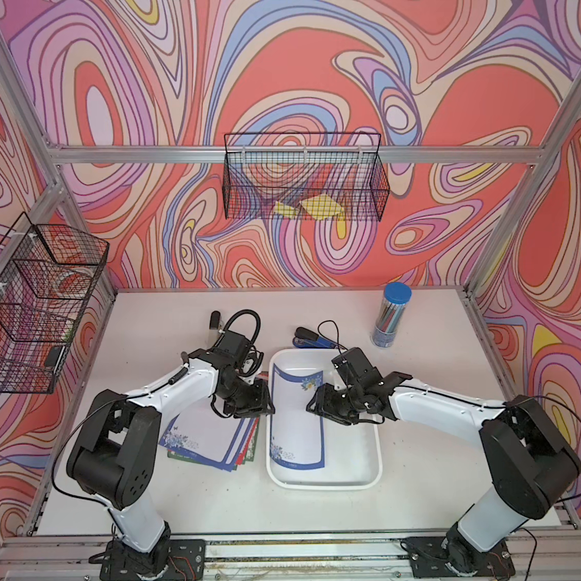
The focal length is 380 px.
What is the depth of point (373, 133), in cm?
90.6
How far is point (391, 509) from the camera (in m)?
0.821
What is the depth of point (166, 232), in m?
1.105
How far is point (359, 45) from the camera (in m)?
0.776
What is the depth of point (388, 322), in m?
1.000
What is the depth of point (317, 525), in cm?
80.6
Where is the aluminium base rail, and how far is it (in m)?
(83, 577), 0.729 m
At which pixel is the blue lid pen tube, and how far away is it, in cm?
(397, 297), 94.4 cm
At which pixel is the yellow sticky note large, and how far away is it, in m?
(321, 206), 0.925 m
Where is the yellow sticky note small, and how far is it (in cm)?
(289, 212), 85.0 cm
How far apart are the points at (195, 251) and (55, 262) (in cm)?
38.8
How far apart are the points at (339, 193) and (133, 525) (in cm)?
89.3
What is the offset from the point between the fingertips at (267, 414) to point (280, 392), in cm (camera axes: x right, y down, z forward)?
3.2, -3.6, 9.4
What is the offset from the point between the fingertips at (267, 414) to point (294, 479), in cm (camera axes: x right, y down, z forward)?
6.1, 14.3, -2.4
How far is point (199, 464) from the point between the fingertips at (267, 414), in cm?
19.3
